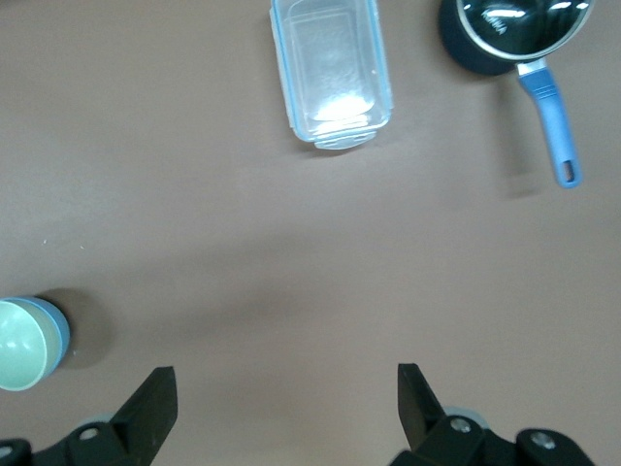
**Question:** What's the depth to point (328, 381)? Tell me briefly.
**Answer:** The range from the camera to point (328, 381) is 24.0 inches.

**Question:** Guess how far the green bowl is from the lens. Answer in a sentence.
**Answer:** From where the picture was taken, the green bowl is about 22.3 inches away.

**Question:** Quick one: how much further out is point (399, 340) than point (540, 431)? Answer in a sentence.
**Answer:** The distance from the camera to point (399, 340) minus the distance to point (540, 431) comes out to 19.8 inches.

